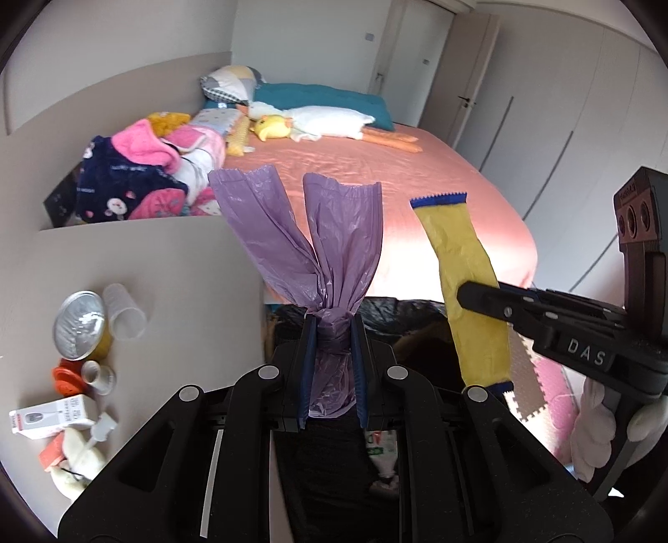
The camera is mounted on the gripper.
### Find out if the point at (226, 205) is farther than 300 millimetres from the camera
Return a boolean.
false

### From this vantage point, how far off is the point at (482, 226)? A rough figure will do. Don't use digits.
one thousand forty-one millimetres

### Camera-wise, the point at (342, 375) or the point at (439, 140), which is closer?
the point at (342, 375)

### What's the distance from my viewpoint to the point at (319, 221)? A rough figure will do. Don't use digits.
one hundred forty-three millimetres

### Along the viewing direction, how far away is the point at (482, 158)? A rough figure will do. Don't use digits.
two thousand ninety-five millimetres

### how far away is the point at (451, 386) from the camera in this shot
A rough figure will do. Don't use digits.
four hundred eleven millimetres

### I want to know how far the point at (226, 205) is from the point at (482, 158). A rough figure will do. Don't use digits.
two thousand six hundred ninety-seven millimetres

